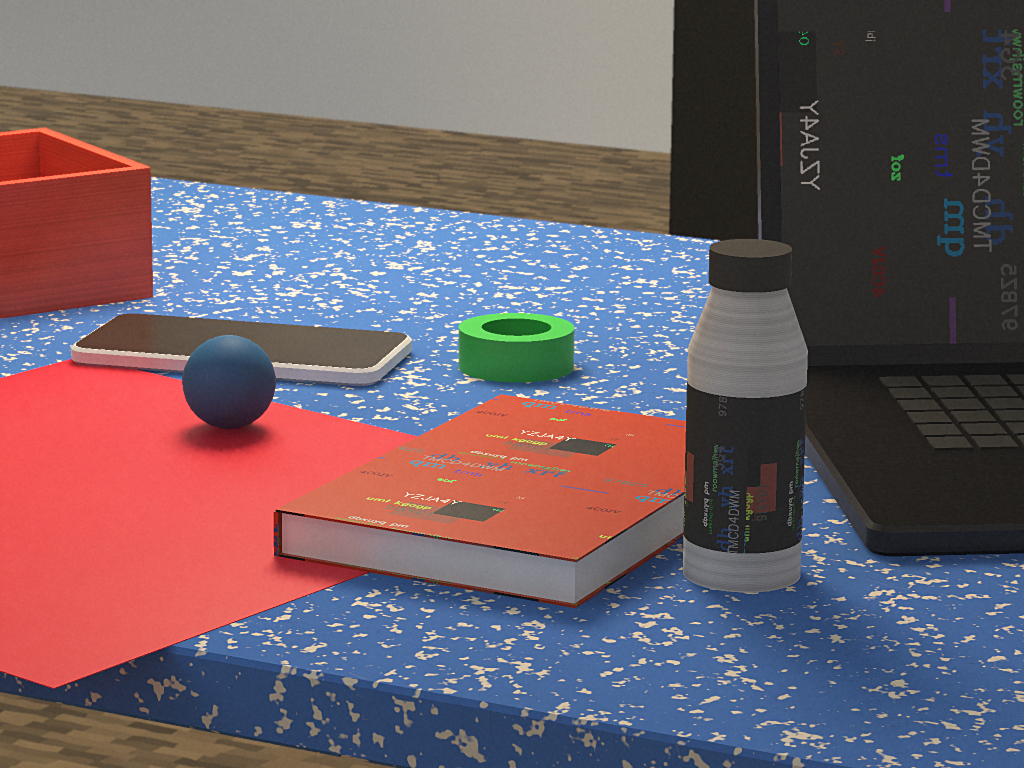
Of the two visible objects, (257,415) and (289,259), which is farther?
(289,259)

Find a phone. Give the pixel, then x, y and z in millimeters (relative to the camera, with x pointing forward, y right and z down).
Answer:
(280, 341), at (1535, -106, -20)

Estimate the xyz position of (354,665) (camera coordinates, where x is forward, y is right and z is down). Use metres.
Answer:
(1.145, -0.054, 0.097)

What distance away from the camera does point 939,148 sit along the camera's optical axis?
149.3 centimetres

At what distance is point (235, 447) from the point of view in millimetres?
1397

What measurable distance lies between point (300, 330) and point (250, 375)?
0.499ft

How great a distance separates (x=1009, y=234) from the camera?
1496 millimetres

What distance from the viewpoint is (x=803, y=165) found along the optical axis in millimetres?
1487

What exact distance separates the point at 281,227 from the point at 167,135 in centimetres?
461.4

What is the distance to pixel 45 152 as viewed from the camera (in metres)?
1.716

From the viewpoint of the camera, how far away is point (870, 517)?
4.174 ft

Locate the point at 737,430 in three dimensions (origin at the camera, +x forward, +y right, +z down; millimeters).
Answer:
(1207, 82, 17)

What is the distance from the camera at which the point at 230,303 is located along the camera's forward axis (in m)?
1.640

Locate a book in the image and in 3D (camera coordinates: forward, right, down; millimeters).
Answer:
[504, 503], at (1263, -3, 45)

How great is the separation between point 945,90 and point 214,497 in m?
0.394

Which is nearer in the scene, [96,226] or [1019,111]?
[1019,111]

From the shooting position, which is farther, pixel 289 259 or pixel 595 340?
pixel 289 259

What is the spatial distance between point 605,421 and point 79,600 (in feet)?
0.864

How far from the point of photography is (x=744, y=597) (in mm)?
1218
